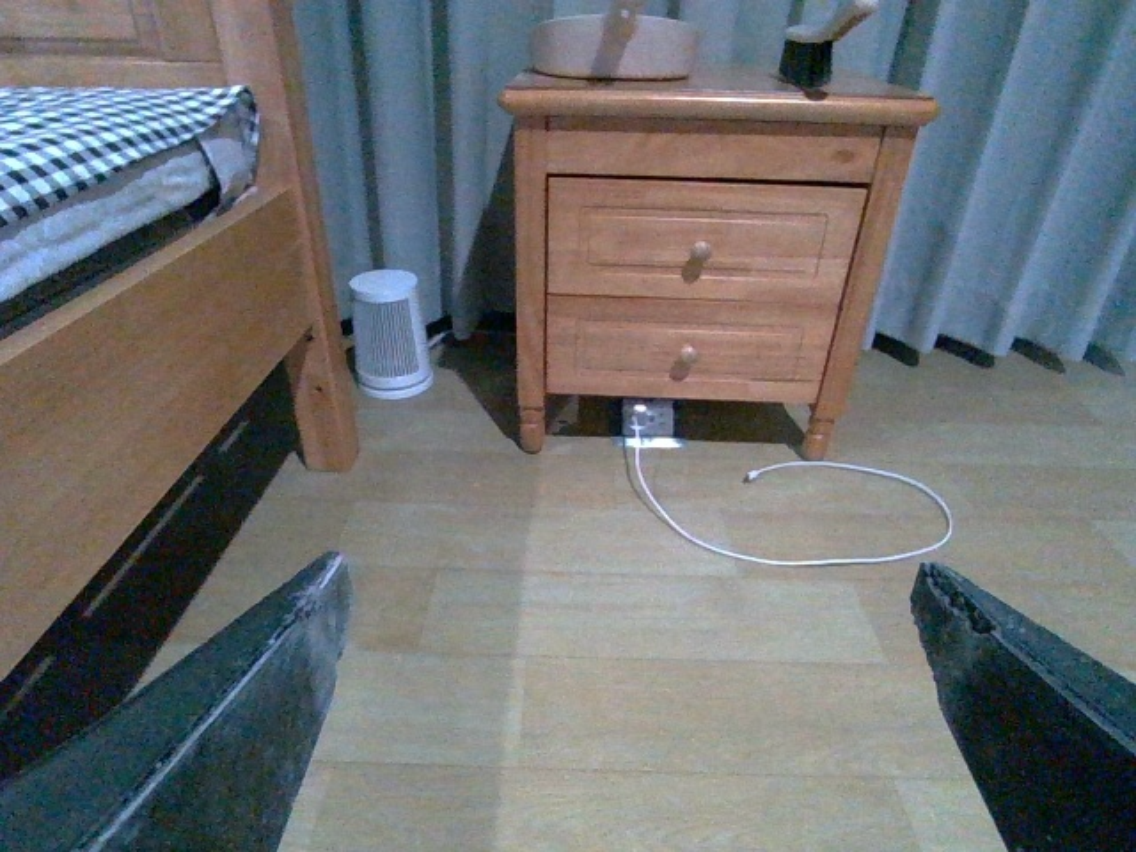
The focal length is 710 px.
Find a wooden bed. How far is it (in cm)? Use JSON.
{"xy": [125, 339], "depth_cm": 50.8}
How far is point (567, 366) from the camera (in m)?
0.983
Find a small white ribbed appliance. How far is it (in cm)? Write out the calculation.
Location: (387, 331)
Edges: (383, 271), (397, 398)
Size in the image = √((397 - 383)² + (398 - 271)²) = 128 px
Real size ≈ 20.8 cm
Depth = focal length · real size / size in the image = 710 · 20.8 / 128 = 115.4 cm
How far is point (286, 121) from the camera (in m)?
0.744
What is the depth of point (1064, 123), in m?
1.086
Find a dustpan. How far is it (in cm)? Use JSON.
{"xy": [808, 64], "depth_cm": 83.9}
